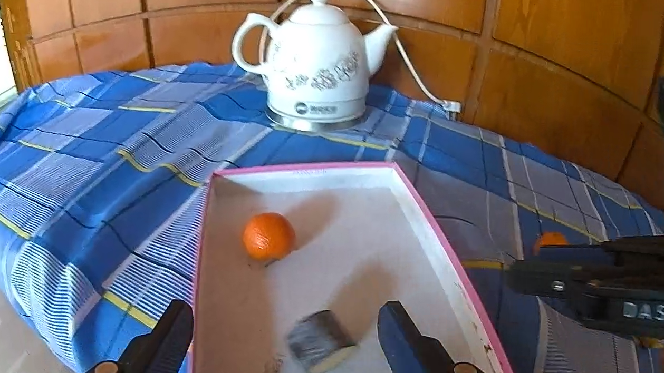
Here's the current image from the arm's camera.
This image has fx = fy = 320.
Switching sharp focus from the white kettle to the orange seen at 269,236, should the focus distance move farther or nearer? -> nearer
Moving the orange seen at 269,236 and the white kettle only sideways so that one eclipses the other as seen from the camera, which gets eclipsed, the orange seen at 269,236 or the white kettle? -> the white kettle
